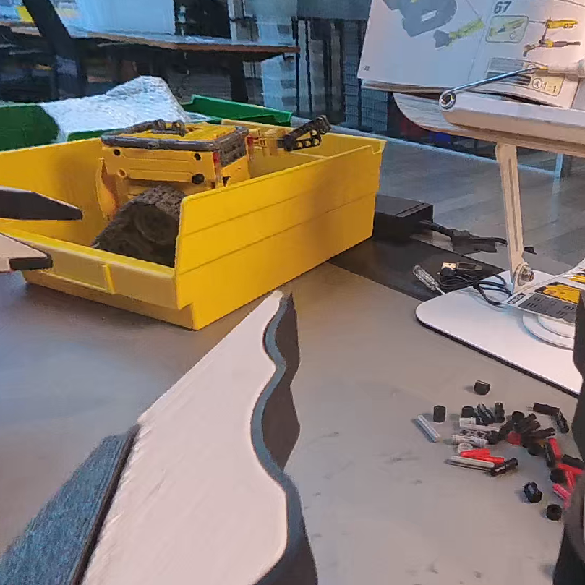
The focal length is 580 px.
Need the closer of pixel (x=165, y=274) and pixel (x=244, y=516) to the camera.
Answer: That would be pixel (x=244, y=516).
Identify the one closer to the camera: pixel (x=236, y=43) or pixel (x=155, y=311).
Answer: That's pixel (x=155, y=311).
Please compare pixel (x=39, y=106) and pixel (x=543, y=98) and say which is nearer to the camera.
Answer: Pixel (x=543, y=98).
